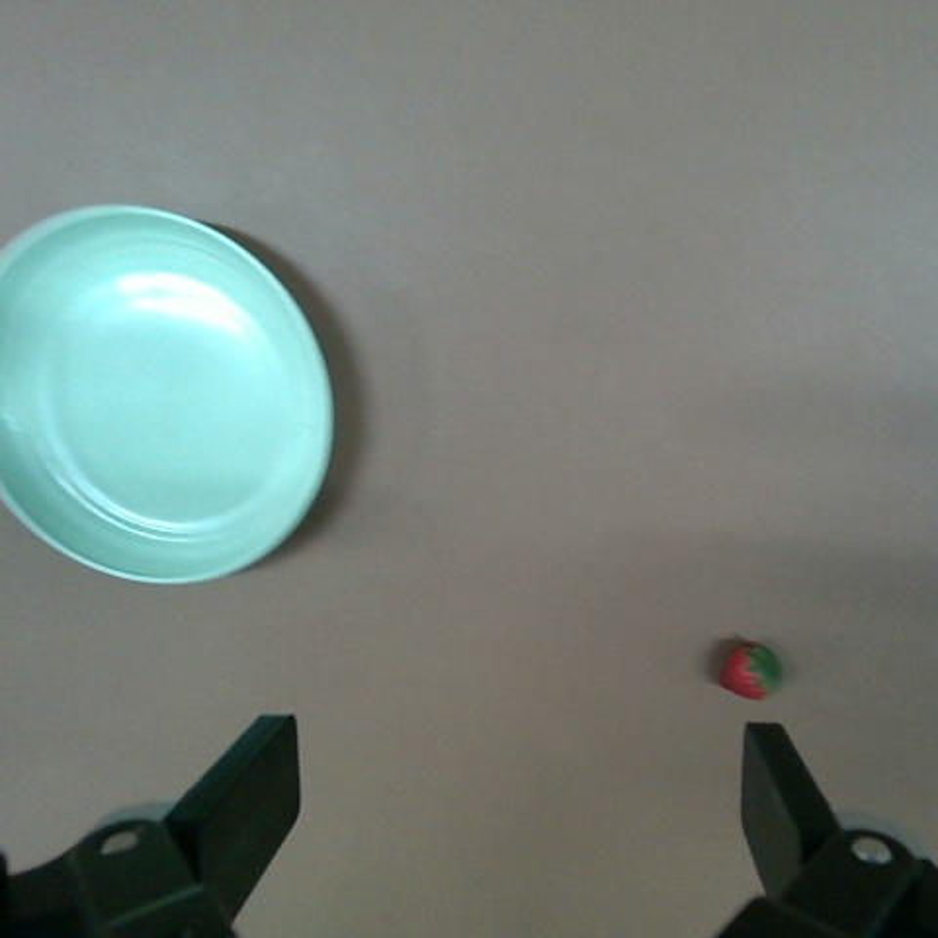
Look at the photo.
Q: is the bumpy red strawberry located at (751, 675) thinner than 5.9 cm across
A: yep
